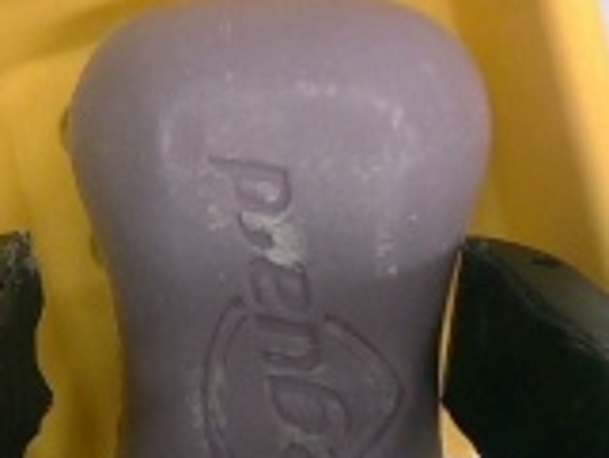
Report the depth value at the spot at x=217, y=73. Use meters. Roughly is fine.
0.08m.
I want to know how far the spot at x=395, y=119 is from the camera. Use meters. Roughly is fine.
0.08m.
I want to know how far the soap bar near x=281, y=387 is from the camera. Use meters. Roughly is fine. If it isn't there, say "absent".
0.08m.
